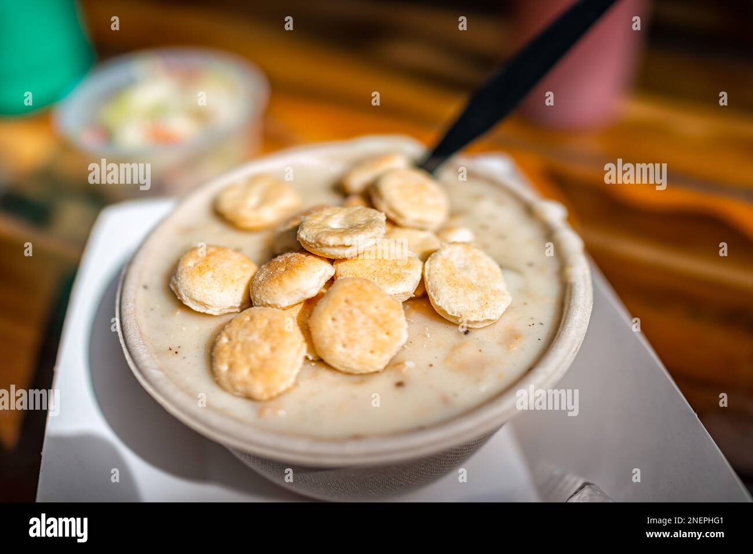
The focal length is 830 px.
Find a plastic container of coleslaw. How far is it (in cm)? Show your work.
Pixel: (163, 120)
Endpoints: (67, 142), (267, 97)
Span in the image = sqrt((267 - 67)**2 + (142 - 97)**2) = 205 px
True span ~ 8.4 cm
Distance from the camera = focal length * true span / span in the image = 830 * 8.4 / 205 = 34.0 cm
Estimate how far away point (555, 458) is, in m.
0.214
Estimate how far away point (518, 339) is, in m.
0.187
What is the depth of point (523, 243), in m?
0.213
